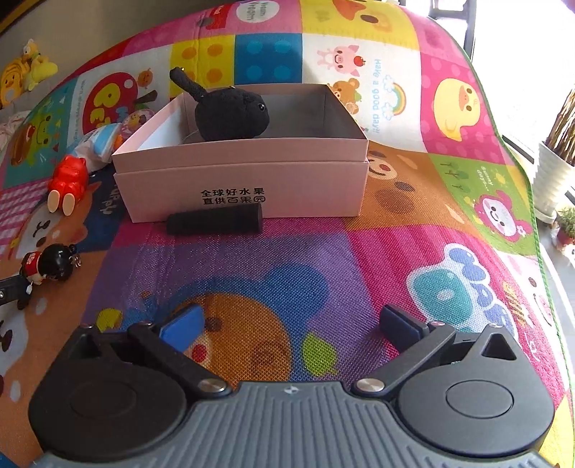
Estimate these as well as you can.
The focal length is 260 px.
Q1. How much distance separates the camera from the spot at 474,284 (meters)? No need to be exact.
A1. about 0.17 meters

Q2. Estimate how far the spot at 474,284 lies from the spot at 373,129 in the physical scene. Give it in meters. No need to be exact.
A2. about 0.30 meters

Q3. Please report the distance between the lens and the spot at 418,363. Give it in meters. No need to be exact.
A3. about 0.06 meters

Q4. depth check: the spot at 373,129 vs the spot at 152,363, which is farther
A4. the spot at 373,129

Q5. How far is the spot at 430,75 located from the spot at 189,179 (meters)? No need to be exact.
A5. about 0.42 meters

